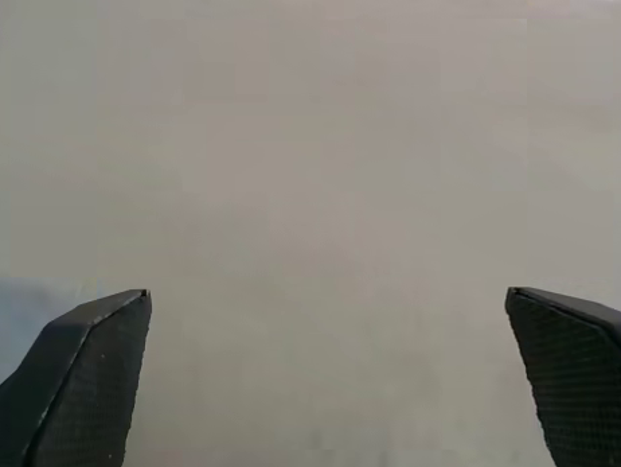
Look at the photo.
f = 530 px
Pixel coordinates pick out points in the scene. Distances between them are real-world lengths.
The segment joining pixel (118, 322) and pixel (555, 353) has a length of seven centimetres.
From the lens, pixel (580, 444) is about eight centimetres away.
Pixel (58, 399) appears at a camera distance of six centimetres.
Measured from the camera, pixel (593, 447) is eight centimetres away.
Measured from the camera, pixel (618, 460) is seven centimetres away.
From the viewpoint of this photo, pixel (555, 353) is nine centimetres away.
